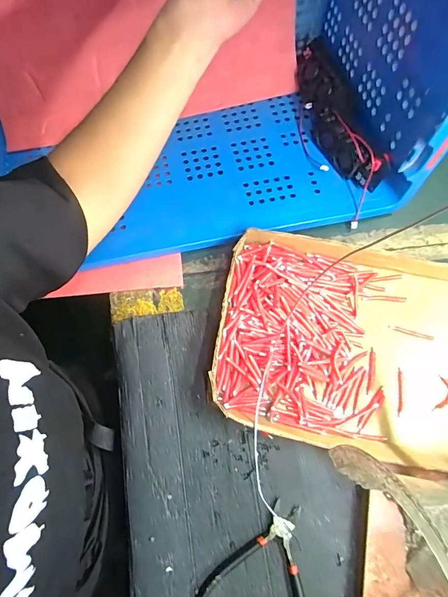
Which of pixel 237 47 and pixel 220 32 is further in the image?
pixel 237 47

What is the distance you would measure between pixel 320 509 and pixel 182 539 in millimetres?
158

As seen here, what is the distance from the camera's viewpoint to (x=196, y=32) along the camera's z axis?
1.191 feet

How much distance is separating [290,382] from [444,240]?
0.977 feet

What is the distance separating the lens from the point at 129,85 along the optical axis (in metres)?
0.363

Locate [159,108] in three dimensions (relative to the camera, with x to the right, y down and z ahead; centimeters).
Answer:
(-6.4, -18.2, 37.4)

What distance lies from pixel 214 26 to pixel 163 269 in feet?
0.870

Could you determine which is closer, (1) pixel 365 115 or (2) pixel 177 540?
(2) pixel 177 540

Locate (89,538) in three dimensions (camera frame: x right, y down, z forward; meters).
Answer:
(-0.157, 0.279, 0.415)

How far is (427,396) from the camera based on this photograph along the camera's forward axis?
1.578 ft

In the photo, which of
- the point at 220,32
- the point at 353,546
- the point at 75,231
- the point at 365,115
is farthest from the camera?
the point at 365,115

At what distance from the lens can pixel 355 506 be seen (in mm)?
441

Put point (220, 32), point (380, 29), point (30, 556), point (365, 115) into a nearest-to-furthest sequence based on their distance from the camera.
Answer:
1. point (30, 556)
2. point (220, 32)
3. point (380, 29)
4. point (365, 115)

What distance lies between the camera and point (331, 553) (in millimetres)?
418

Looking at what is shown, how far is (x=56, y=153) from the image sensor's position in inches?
14.58

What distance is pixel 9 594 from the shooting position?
9.01 inches

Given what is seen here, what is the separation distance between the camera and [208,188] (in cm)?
54.9

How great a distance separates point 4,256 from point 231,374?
0.279 m

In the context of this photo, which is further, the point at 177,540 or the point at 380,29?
the point at 380,29

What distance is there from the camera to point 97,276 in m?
0.500

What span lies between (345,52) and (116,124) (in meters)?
0.372

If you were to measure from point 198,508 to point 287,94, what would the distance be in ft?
1.946

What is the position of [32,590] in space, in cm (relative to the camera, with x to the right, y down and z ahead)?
(-14.1, 21.4, 25.7)
